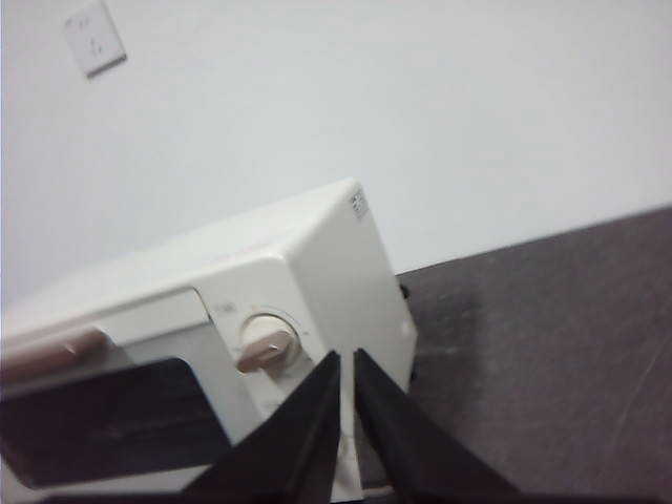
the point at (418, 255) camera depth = 753 millimetres.
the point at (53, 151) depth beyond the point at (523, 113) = 179 millimetres.
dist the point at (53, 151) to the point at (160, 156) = 207 millimetres.
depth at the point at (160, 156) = 790 millimetres.
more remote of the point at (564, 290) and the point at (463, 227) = The point at (463, 227).
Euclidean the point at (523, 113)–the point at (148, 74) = 568 millimetres.
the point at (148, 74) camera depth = 747 millimetres.
